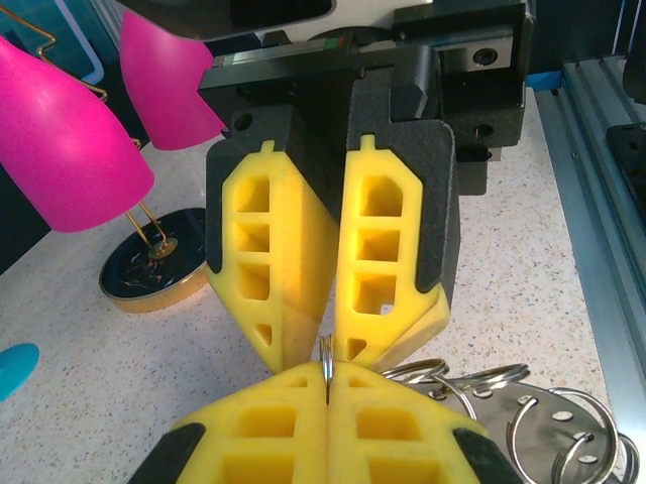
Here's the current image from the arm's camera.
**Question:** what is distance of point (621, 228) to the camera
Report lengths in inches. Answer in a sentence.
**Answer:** The estimated depth of point (621, 228) from the camera is 13 in.

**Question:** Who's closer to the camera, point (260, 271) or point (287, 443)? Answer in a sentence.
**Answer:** Depth-wise, of point (260, 271) and point (287, 443), the nearer is point (287, 443).

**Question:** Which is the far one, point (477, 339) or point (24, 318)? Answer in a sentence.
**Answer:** Of point (477, 339) and point (24, 318), the one with the larger depth is point (24, 318).

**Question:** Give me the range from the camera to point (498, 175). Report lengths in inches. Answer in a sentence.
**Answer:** The range from the camera to point (498, 175) is 16 in.

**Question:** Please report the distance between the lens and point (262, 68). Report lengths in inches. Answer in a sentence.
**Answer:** The distance from the camera to point (262, 68) is 4 in.

